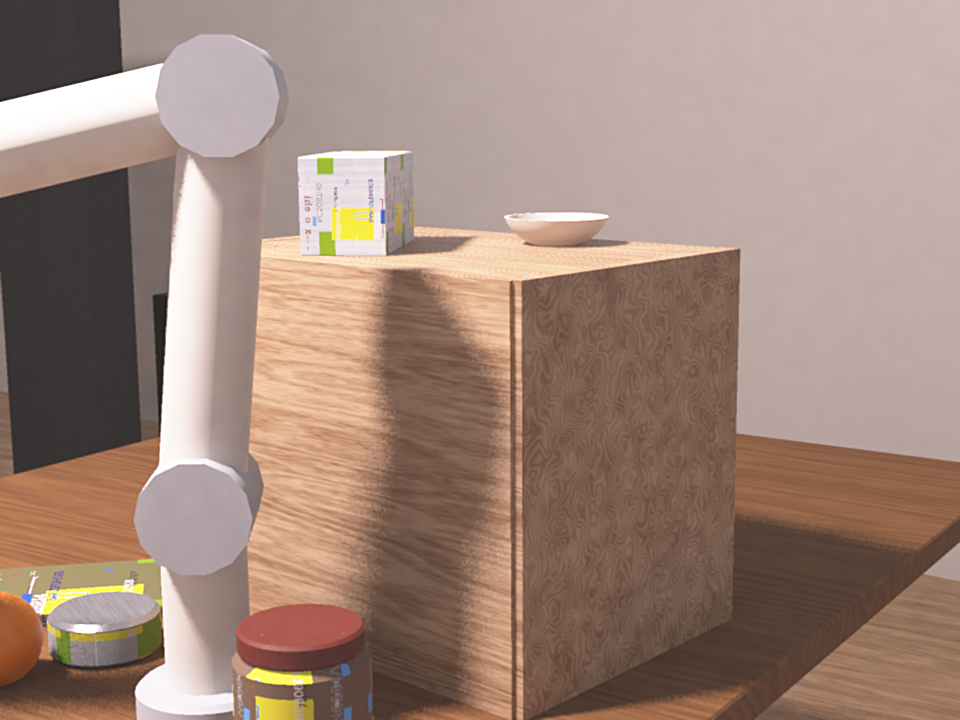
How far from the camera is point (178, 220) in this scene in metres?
0.90

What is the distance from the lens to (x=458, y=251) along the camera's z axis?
1.12 meters

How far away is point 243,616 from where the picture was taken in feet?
3.13

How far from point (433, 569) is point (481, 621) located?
0.05m

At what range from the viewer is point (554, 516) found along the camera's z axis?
986 mm

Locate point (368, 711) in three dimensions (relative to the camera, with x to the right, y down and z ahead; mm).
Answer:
(-65, 205, 840)

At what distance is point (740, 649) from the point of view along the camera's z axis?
3.648 ft

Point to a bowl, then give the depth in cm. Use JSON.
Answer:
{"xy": [556, 228], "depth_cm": 113.5}

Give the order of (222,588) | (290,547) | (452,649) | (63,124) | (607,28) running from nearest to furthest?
1. (63,124)
2. (222,588)
3. (452,649)
4. (290,547)
5. (607,28)

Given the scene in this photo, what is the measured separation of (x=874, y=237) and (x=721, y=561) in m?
2.37

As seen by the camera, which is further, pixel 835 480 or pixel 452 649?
pixel 835 480

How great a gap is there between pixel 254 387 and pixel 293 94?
3473mm

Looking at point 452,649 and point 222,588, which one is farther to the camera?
point 452,649

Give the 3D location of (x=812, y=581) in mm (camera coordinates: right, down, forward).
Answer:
(292, 195, 1268)

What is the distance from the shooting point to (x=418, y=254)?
110.5 cm

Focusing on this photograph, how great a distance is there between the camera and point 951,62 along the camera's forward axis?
10.474ft

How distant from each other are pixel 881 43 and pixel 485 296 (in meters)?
2.60

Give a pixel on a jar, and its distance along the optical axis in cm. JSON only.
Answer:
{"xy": [302, 665], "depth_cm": 80.8}

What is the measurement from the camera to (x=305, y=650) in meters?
0.81
